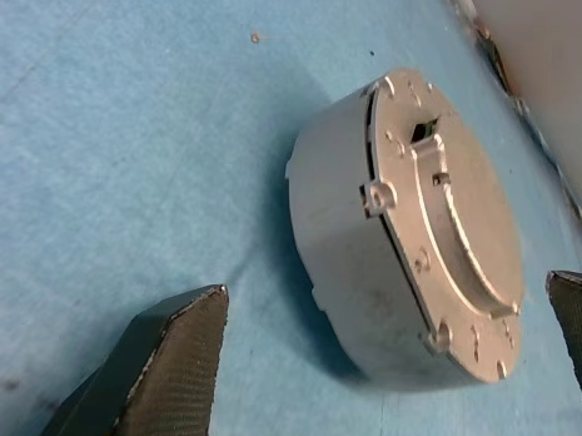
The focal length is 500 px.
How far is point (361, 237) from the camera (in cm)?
11.8
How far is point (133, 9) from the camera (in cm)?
12.3
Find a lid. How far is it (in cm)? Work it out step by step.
Location: (447, 224)
Edges: (356, 91), (458, 384)
Size in the image = √((458 − 356)² + (384 − 91)²) = 310 px
Physical size ≈ 8.4 cm
Depth = focal length × physical size ÷ size in the image = 500 × 8.4 ÷ 310 = 13.5 cm
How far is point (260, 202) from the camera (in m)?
0.14
